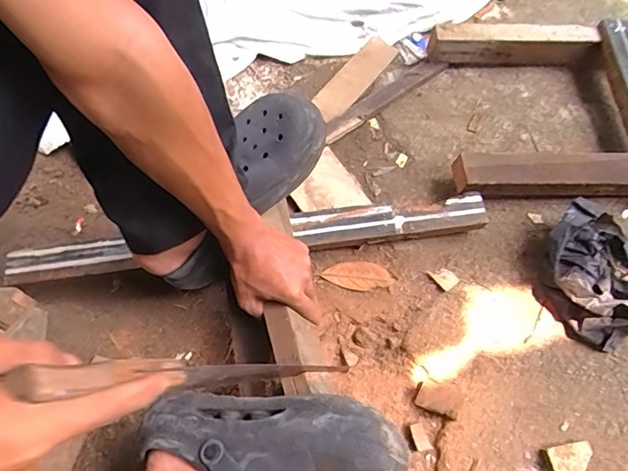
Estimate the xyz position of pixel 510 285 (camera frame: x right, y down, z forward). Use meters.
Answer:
(0.293, 0.074, 0.701)

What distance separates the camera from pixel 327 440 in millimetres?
428

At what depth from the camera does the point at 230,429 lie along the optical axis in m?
0.451

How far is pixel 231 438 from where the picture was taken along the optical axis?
0.446 metres

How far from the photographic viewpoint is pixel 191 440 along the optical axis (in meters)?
0.450

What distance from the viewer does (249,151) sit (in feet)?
1.735

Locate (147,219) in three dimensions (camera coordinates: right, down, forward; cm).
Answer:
(-16.1, -1.6, 45.1)

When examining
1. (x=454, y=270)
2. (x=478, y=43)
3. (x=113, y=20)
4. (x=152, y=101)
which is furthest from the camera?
(x=478, y=43)

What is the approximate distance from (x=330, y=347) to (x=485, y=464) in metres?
0.245

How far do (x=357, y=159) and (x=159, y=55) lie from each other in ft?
1.714

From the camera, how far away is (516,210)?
759 millimetres

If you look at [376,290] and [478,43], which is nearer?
[376,290]

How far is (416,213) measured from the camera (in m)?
0.700

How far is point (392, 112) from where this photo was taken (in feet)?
2.742

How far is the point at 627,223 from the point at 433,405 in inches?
17.57

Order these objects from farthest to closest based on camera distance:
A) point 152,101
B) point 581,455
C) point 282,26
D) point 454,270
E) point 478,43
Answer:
point 282,26 > point 478,43 > point 454,270 > point 581,455 > point 152,101

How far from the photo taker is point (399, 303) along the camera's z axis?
69.1cm

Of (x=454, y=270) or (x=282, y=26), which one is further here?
(x=282, y=26)

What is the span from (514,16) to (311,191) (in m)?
0.619

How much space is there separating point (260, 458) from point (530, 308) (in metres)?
0.454

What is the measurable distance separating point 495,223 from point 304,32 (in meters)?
0.519

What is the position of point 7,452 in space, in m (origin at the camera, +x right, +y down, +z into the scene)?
(-0.138, 0.098, 0.212)

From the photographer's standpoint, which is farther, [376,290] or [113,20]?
[376,290]
